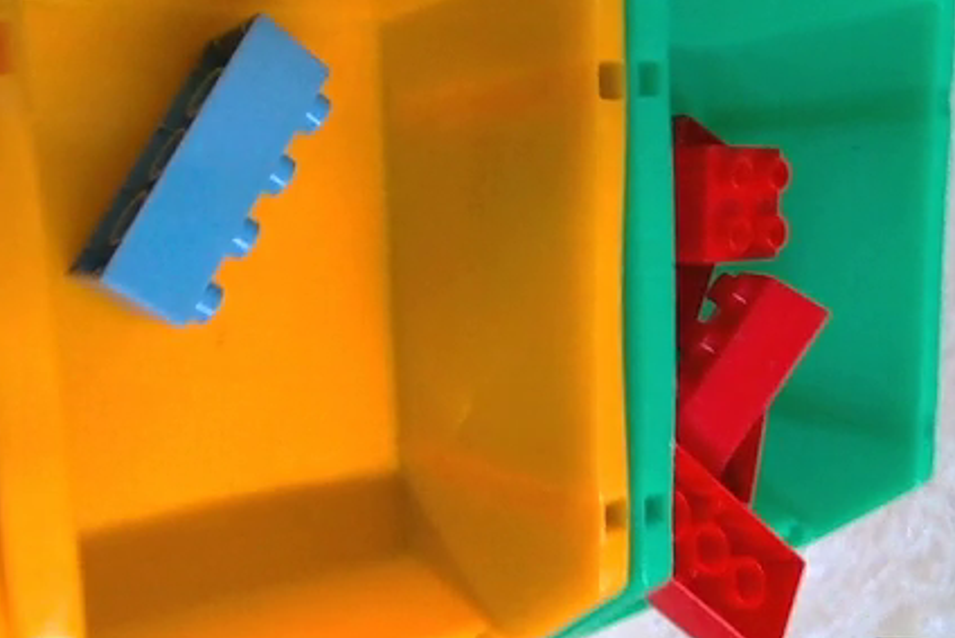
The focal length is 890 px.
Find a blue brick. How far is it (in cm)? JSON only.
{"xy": [217, 154], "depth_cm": 17.8}
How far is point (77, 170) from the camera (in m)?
0.195
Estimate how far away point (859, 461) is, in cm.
26.0
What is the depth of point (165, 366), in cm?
21.1
